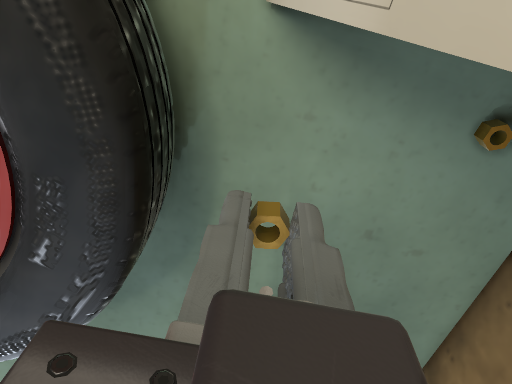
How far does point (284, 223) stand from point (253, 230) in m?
0.01

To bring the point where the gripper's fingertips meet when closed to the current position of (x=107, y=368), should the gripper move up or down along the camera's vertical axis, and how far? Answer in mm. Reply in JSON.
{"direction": "down", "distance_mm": 17}

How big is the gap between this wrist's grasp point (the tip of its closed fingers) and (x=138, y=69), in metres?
0.09

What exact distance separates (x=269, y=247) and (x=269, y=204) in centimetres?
1.9

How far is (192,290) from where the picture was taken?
0.311 ft

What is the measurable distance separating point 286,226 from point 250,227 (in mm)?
15

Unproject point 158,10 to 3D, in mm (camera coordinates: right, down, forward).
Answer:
(-60, -111, 215)

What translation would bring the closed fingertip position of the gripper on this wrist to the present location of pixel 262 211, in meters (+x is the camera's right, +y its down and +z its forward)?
(-0.003, -0.006, -0.007)

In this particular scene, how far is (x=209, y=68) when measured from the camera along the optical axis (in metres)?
0.23

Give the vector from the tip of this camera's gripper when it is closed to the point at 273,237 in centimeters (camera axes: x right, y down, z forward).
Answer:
(0.2, 0.6, -0.2)

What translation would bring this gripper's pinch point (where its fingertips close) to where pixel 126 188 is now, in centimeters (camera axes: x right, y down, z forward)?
(-6.8, -1.6, 1.3)

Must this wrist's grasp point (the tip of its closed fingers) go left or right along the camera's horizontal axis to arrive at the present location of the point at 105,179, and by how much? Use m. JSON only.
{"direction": "left", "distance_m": 0.077}

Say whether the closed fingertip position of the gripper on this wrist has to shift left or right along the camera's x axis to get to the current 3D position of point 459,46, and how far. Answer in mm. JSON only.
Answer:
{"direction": "right", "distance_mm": 60}

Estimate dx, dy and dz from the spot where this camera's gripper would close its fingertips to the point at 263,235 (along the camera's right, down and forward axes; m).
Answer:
(-0.002, 0.006, 0.000)

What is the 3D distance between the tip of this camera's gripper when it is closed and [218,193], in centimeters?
12.4

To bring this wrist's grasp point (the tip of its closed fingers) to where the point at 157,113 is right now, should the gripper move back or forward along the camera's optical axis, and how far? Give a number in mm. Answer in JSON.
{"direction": "forward", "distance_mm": 27}

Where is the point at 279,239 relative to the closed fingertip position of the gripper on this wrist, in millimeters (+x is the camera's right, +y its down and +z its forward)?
(5, 7, -5)

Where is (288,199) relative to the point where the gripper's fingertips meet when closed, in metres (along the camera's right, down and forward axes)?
(0.020, -0.008, 0.119)

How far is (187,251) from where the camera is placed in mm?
305

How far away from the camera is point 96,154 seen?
160 millimetres
